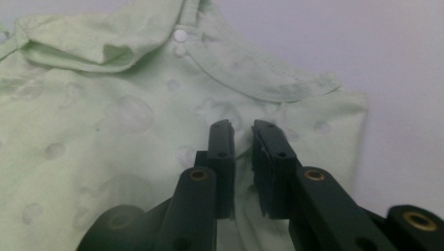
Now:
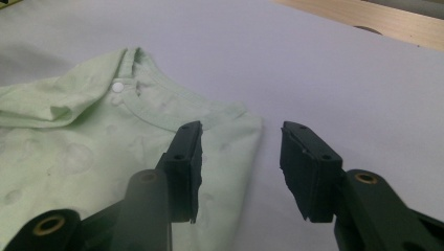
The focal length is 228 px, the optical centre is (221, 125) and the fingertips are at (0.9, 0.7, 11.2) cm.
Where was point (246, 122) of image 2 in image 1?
[348, 98]
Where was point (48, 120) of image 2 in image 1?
[97, 63]
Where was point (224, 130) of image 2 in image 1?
[318, 104]
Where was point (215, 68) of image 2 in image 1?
[296, 30]
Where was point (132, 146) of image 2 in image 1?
[201, 109]
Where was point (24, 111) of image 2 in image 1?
[68, 48]
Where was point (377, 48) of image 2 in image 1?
out of view
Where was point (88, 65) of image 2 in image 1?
[144, 4]
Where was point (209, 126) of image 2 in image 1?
[300, 97]
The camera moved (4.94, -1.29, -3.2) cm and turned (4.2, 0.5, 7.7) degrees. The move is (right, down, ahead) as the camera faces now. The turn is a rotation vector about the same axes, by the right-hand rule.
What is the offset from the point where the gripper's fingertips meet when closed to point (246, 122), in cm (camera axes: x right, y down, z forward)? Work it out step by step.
In image 1: (348, 98)
Lens distortion: small
Without the rotation = (348, 98) rotated by (-4.2, -0.5, -7.7) degrees = (341, 98)
Disparity in x = 341 - 246 = 95 px
Pixels from centre = 341 - 221 = 120 px
Depth = (focal length * move right - pixels from centre * move ahead) / disparity = (228 * 4.94 - 120 * (-3.2)) / 95 = (1126.32 - (-384)) / 95 = 1510.32 / 95 = 15.9 cm
Right of the camera = (x - centre x) * depth / focal length = (246 - 221) * 15.9 / 228 = 1.7 cm
Down from the camera = (y - centre y) * depth / focal length = (122 - 125) * 15.9 / 228 = -0.2 cm
Offset = (right, down, depth) - fingertips = (1.7, -0.2, 15.9) - (0.9, 0.7, 11.2) = (0.8, -0.9, 4.7) cm
Is that point where the fingertips would close? no
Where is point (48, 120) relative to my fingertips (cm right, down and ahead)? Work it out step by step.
In image 1: (97, 63)
Lens distortion: small
Without the rotation = (97, 63) rotated by (-4.2, -0.5, -7.7) degrees = (90, 97)
Disparity in x = 90 - 48 = 42 px
Pixels from centre = 90 - 221 = -131 px
Depth = (focal length * move right - pixels from centre * move ahead) / disparity = (228 * 4.94 - (-131) * (-3.2)) / 42 = (1126.32 - 419.2) / 42 = 707.12 / 42 = 16.8 cm
Right of the camera = (x - centre x) * depth / focal length = (48 - 221) * 16.8 / 228 = -12.7 cm
Down from the camera = (y - centre y) * depth / focal length = (120 - 125) * 16.8 / 228 = -0.4 cm
Offset = (right, down, depth) - fingertips = (-12.7, -0.4, 16.8) - (0.9, 0.7, 11.2) = (-13.6, -1.1, 5.6) cm
Is that point where the fingertips would close? no
